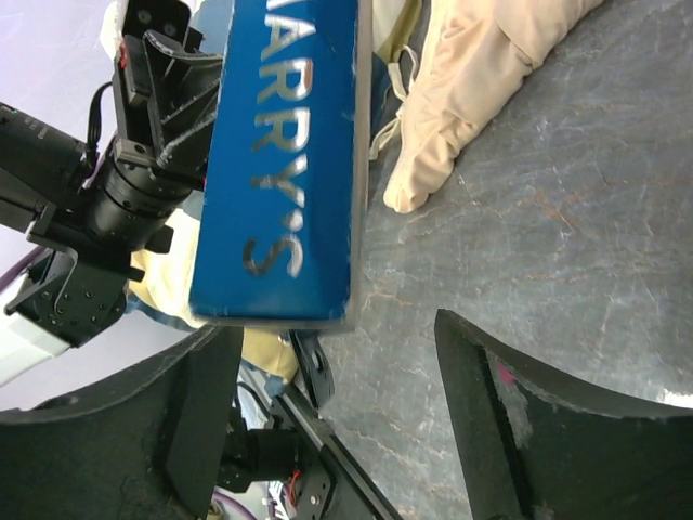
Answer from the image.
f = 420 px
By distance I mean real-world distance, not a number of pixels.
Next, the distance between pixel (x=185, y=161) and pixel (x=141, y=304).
20.7 inches.

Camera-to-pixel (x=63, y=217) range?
11.4 inches.

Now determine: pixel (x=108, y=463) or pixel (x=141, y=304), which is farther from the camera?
Pixel (x=141, y=304).

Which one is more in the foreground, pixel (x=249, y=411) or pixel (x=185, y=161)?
Pixel (x=185, y=161).

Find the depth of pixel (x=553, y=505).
2.8 inches.

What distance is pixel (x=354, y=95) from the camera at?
3.7 inches.

